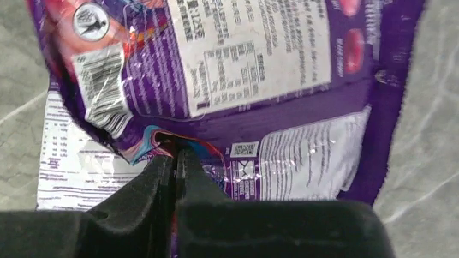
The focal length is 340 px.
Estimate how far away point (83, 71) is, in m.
0.115
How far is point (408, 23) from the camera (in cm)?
14.1
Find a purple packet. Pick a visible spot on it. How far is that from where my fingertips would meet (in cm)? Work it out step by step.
Where the fingertips would meet: pixel (184, 150), depth: about 14.9 cm
Purple packet: pixel (267, 63), depth: about 12.5 cm
Forward = object depth - fingertip depth = 12.5 - 14.9 = -2.4 cm
Right of the fingertips: about 3.1 cm
Down from the fingertips: about -3.5 cm
Total distance = sqrt(forward^2 + right^2 + down^2) = sqrt((-2.4)^2 + 3.1^2 + (-3.5)^2) = 5.3 cm
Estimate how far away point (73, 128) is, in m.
0.165
